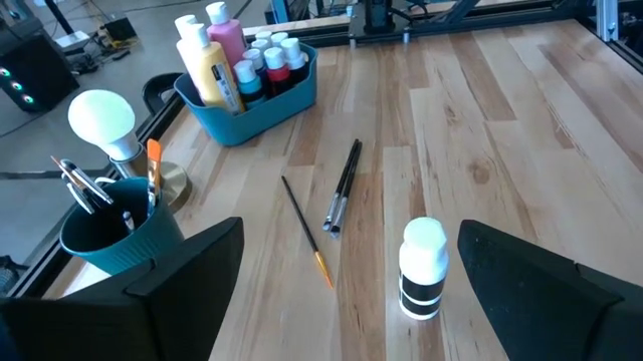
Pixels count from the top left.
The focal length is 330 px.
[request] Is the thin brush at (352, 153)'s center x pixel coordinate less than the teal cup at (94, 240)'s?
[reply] No.
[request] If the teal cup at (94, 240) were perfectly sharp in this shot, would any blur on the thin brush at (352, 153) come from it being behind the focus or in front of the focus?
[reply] Behind the focus.
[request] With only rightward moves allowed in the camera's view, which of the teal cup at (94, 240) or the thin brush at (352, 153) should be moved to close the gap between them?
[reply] The teal cup.
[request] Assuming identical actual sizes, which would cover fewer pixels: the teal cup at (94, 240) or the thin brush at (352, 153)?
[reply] The thin brush.
